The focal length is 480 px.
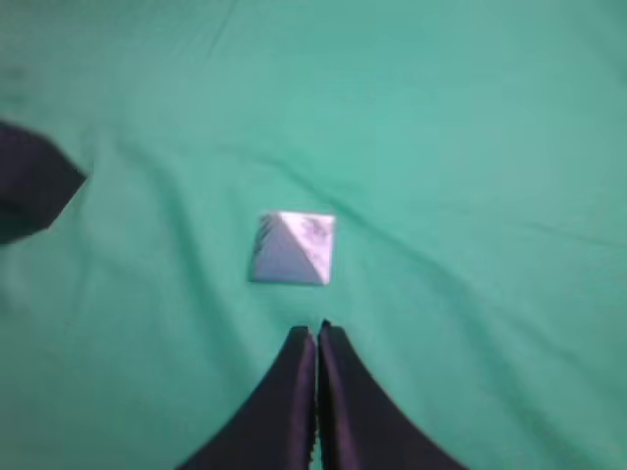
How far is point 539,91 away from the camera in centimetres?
42.1

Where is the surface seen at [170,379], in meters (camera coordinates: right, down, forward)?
(-0.101, 0.114, 0.339)

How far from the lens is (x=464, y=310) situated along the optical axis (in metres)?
0.34

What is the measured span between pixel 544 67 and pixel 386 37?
5.81 inches

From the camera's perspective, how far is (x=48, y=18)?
551mm

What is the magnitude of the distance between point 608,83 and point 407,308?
0.27 metres

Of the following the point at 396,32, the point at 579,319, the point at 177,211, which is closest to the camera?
the point at 579,319

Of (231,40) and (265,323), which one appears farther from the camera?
(231,40)

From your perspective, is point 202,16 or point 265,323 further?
point 202,16

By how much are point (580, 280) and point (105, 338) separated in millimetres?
343

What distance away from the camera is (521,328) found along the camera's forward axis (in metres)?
0.33

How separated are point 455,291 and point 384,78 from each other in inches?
8.39

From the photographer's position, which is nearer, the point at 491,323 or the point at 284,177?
the point at 491,323

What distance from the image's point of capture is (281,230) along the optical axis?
38.5 cm

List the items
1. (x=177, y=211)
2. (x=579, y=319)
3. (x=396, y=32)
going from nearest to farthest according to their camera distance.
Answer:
(x=579, y=319), (x=177, y=211), (x=396, y=32)

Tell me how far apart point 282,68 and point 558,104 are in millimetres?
252

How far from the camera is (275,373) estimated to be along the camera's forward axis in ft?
0.30

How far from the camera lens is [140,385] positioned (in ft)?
1.11

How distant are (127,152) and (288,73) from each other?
168 mm

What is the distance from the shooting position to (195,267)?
375 millimetres

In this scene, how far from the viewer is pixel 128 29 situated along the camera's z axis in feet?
1.72

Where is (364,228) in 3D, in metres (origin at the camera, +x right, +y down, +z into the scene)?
(0.039, 0.009, 0.378)

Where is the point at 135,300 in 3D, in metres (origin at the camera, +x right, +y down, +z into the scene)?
(-0.137, 0.063, 0.367)
